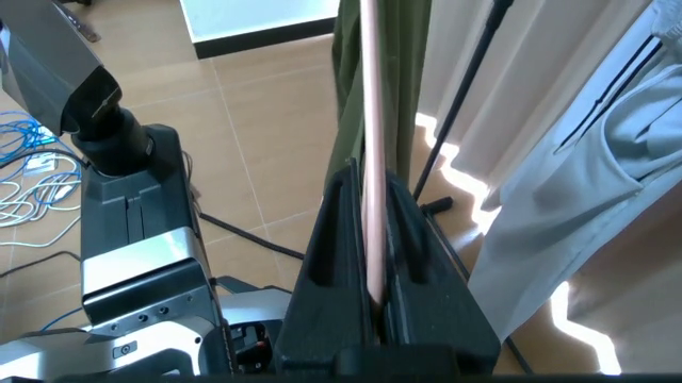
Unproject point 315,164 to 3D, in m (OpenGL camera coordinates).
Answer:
(-0.093, 0.105, -1.408)

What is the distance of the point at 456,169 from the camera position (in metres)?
1.378

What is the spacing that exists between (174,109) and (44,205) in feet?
2.076

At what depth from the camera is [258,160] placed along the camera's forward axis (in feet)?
4.653

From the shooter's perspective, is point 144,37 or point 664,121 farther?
point 144,37

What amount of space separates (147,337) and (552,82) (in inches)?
38.63

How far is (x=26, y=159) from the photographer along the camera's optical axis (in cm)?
135.9

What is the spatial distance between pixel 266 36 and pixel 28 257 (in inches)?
55.72

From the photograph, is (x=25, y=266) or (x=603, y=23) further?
(x=25, y=266)

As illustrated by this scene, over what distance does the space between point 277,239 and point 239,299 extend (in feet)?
1.314

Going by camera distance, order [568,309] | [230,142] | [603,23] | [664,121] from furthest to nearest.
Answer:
[230,142] → [568,309] → [603,23] → [664,121]

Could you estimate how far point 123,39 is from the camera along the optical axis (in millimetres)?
1868

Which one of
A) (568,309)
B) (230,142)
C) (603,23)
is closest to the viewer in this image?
(603,23)

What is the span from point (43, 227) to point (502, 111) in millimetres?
1591

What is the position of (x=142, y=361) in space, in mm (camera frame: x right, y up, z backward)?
(-224, -195, -387)

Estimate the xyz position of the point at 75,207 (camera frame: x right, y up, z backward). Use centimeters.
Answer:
(-95.7, -6.6, -123.4)

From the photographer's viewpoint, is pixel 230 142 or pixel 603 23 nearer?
pixel 603 23

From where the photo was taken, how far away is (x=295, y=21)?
1.868 meters

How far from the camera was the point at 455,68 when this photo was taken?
3.772 feet

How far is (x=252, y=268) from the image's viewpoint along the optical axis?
1.159 m

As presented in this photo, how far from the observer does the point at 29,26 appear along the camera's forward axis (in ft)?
1.086

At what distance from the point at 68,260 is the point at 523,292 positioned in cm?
133.0

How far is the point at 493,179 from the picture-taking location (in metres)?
1.245
